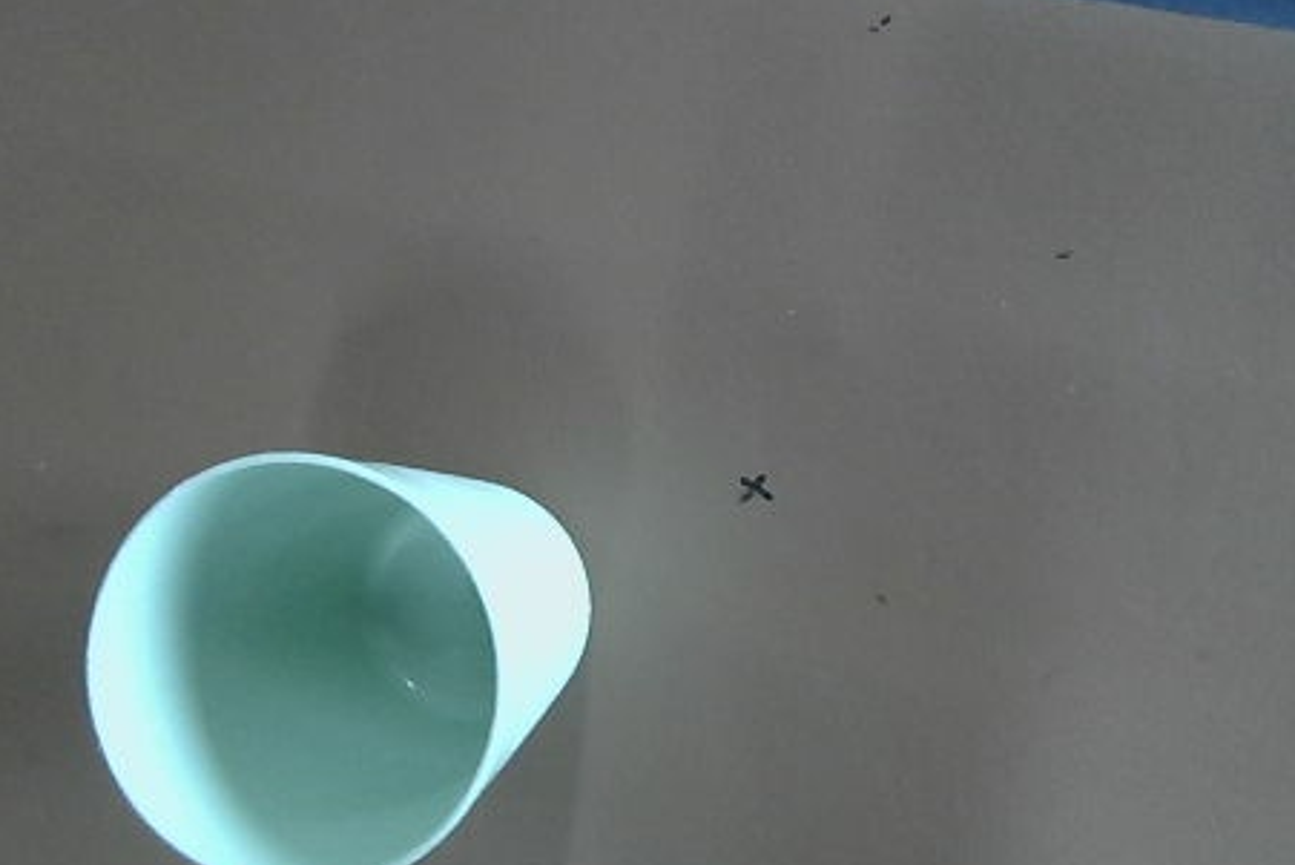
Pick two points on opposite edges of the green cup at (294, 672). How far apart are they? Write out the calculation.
Physical size ≈ 8.0 cm
Opposite edges: (90, 642), (545, 709)
Size in pixels = √((545 - 90)² + (709 - 642)²) = 460 px
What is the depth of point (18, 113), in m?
0.322
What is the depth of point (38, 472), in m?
0.325
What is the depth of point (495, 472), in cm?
30.8
